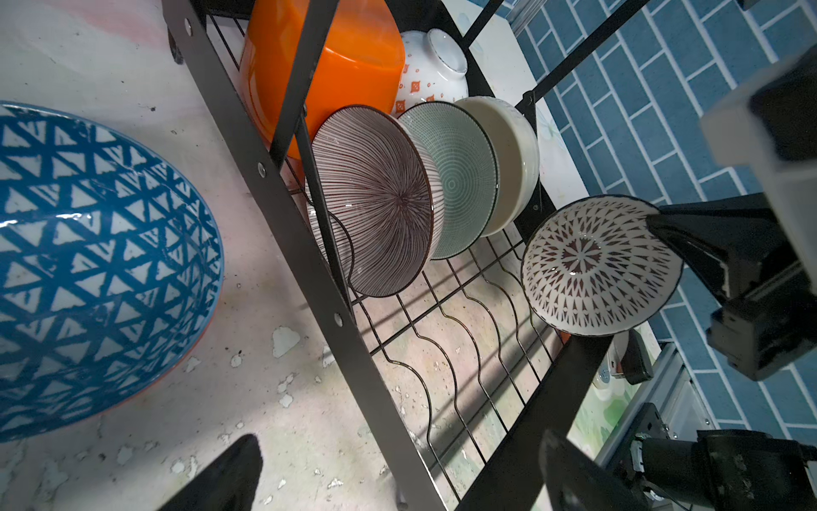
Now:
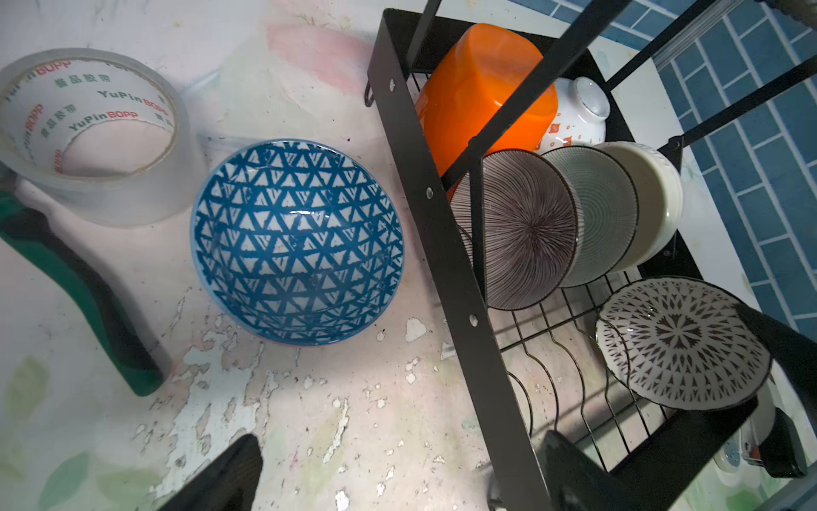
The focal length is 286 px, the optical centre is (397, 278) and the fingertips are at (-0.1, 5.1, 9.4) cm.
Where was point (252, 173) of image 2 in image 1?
out of view
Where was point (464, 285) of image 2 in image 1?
[321, 280]
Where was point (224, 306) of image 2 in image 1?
out of view
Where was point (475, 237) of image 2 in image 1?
[320, 220]
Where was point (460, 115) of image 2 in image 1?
[289, 65]
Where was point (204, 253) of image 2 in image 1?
out of view
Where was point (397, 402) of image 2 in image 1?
[270, 435]
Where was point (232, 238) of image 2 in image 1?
out of view
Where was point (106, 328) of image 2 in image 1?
out of view
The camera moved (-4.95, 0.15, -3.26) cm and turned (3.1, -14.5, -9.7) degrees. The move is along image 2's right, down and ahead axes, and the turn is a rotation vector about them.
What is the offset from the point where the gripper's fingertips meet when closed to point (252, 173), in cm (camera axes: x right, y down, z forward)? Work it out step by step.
Same point in image 1: out of view, so can't triangulate
Estimated depth ≈ 17.1 cm
Right of the camera ≈ -8.7 cm
Down from the camera ≈ -5.9 cm
Offset = (right, down, depth) - fingertips = (-8.7, -5.9, 17.1) - (-0.1, 5.1, 9.4) = (-8.6, -11.0, 7.7) cm
Is that point where the fingertips would close? no
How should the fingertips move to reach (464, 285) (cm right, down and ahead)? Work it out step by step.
Same point in image 1: (321, 280)
Lens distortion: small
Without the rotation = (321, 280) rotated by (-3.1, 14.5, 9.7) degrees = (394, 289)
Disparity in x = 394 - 464 = -70 px
Pixels from centre = 394 - 397 = -3 px
Depth = (focal length · move right - pixels from centre · move ahead) / disparity = (286 · (-4.95) - (-3) · (-3.26)) / (-70) = (-1415.7 - 9.78) / (-70) = -1425.48 / (-70) = 20.4 cm
Right of the camera = (x - centre x) · depth / focal length = (464 - 397) · 20.4 / 286 = 4.8 cm
Down from the camera = (y - centre y) · depth / focal length = (285 - 278) · 20.4 / 286 = 0.5 cm
Offset = (right, down, depth) - fingertips = (4.8, 0.5, 20.4) - (-0.1, 5.1, 9.4) = (4.9, -4.6, 11.0) cm
Is that point where the fingertips would close? no
